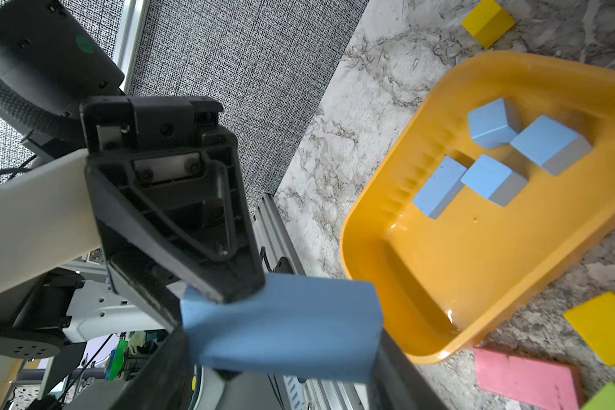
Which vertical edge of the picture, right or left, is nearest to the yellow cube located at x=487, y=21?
Right
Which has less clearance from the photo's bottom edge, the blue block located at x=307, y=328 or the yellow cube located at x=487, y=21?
The blue block
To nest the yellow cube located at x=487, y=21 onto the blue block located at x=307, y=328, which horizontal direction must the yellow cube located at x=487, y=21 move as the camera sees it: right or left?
Left
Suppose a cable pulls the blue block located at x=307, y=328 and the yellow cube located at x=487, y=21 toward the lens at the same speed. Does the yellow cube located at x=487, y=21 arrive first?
No
